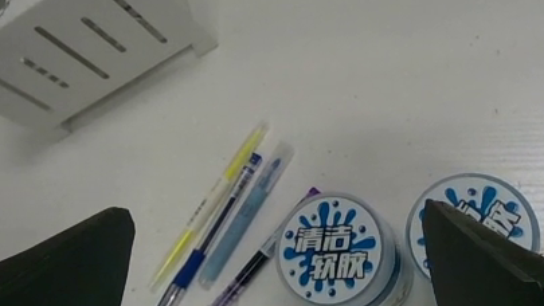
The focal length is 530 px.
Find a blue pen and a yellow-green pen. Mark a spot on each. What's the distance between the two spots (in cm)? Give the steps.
Blue pen: at (282, 156), depth ≈ 40.2 cm
Yellow-green pen: at (222, 187), depth ≈ 41.3 cm
Offset in the image plane ≈ 5.3 cm
Depth offset = 41.3 - 40.2 = 1.1 cm
Distance = √(offset in the image plane² + depth offset²) = √(5.3² + 1.1²) = 5.4 cm
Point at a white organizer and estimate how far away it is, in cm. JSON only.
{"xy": [70, 8], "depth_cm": 39.0}
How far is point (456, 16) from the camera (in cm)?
38.5
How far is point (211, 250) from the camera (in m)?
0.396
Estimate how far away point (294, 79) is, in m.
0.423
